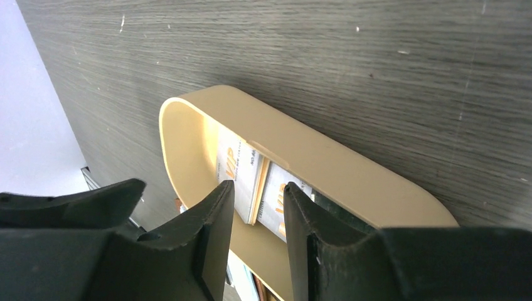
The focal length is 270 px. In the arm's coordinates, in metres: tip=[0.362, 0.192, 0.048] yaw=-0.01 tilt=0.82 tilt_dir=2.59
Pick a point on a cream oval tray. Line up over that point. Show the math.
Cream oval tray: at (370, 190)
Where the gripper would land: (286, 169)
Error right in the image ≈ 0.056 m
Error up in the image ≈ 0.019 m (measured in the arm's xy plane; from this camera angle, the point appears below the landing spot)
Image right, in the arm's axes = (cos(yaw), sin(yaw)) = (cos(-0.01), sin(-0.01)) = (1.000, -0.010)
Image up, in the arm's axes = (-sin(yaw), cos(yaw)) = (0.010, 1.000)
Move = error right × image right + error up × image up = 0.056 × (1.000, -0.010) + 0.019 × (0.010, 1.000) = (0.056, 0.018) m
New position = tip + move = (0.362, 0.192) + (0.056, 0.018) = (0.418, 0.210) m
Length of the move = √(0.056² + 0.018²) = 0.059 m
Lined up before the move (within 0.02 m)? 0.059 ≥ 0.02, so no
